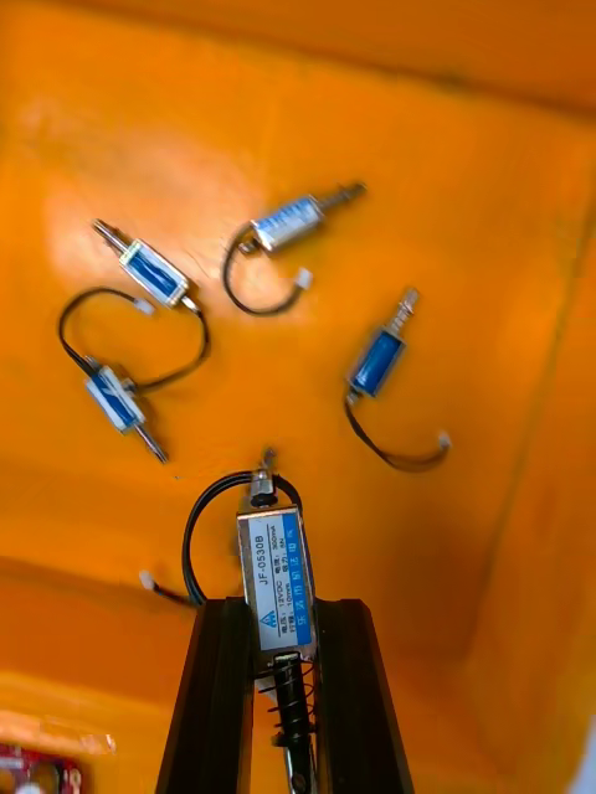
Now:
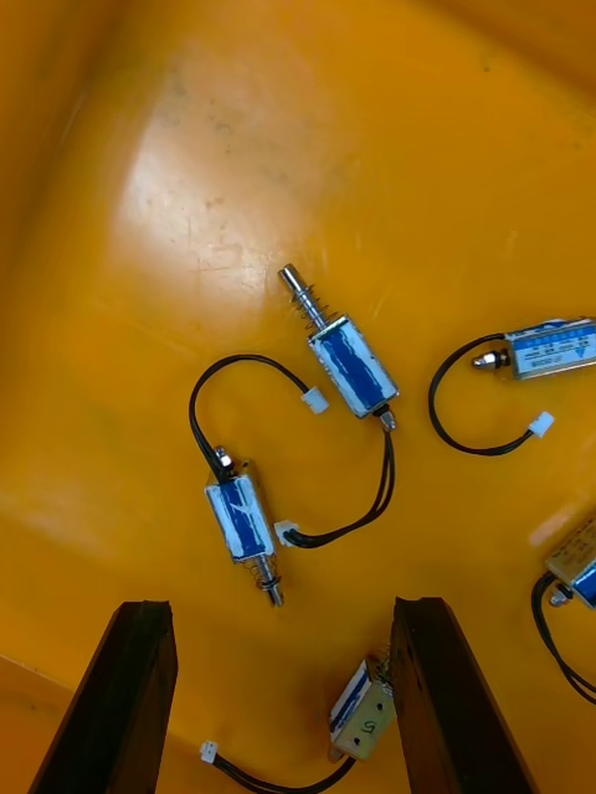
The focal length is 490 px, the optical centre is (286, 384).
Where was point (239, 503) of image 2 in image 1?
[107, 388]
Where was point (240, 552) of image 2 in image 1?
[123, 426]
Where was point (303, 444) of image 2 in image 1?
[150, 342]
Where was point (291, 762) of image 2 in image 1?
[216, 580]
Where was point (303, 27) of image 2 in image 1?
[63, 61]
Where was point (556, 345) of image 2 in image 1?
[286, 219]
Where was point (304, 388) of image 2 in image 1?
[137, 302]
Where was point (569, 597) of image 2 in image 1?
[360, 396]
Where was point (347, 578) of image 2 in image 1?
[211, 430]
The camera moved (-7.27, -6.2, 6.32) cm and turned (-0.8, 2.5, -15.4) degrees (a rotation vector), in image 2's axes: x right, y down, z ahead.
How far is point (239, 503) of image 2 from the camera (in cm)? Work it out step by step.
Same point in image 1: (107, 388)
Lens distortion: small
With the camera's turn undone = (107, 388) rotated by (0.8, -2.5, 15.4) degrees = (89, 330)
Disparity in y = 330 - 503 = -173 px
Pixels from centre = 330 - 384 = -54 px
Depth = (focal length * move down - pixels from centre * move ahead) / disparity = (490 * (-6.2) - (-54) * 6.32) / (-173) = (-3038 - (-341.28)) / (-173) = -2696.72 / (-173) = 15.6 cm
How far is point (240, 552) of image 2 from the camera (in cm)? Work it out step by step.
Same point in image 1: (123, 426)
Lens distortion: small
With the camera's turn undone = (123, 426) rotated by (0.8, -2.5, 15.4) degrees = (95, 371)
Disparity in y = 371 - 552 = -181 px
Pixels from centre = 371 - 384 = -13 px
Depth = (focal length * move down - pixels from centre * move ahead) / disparity = (490 * (-6.2) - (-13) * 6.32) / (-181) = (-3038 - (-82.16)) / (-181) = -2955.84 / (-181) = 16.3 cm
